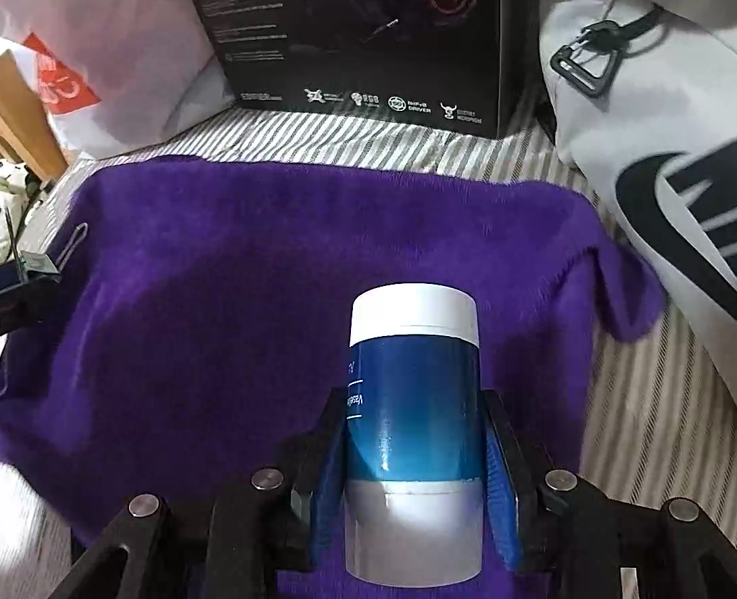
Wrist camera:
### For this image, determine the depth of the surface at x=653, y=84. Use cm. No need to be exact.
Approx. 12 cm.

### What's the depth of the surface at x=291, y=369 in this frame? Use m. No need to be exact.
Approx. 0.19 m.

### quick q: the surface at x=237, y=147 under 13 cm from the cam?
No.

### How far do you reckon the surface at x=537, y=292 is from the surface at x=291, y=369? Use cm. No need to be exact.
Approx. 11 cm.

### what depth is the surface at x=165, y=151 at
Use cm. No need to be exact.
Approx. 31 cm.

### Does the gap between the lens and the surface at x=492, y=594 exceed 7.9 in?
No.

